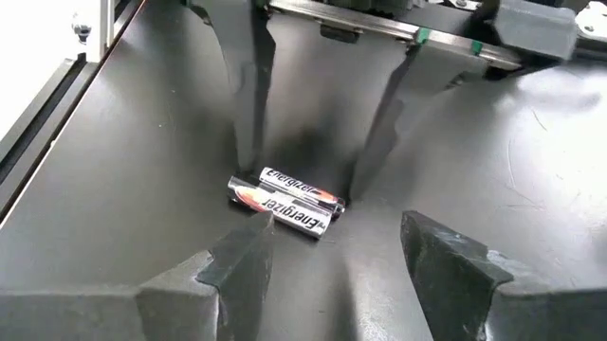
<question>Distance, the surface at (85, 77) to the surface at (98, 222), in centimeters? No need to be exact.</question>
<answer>11 cm</answer>
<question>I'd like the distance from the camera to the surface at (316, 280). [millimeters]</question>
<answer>141 mm</answer>
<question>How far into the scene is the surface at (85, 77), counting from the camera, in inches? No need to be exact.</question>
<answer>8 in</answer>
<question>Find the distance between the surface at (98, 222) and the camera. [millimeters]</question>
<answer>142 mm</answer>
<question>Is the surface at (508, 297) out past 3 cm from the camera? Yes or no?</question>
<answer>yes</answer>
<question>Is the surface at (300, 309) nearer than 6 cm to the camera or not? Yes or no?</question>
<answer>no</answer>
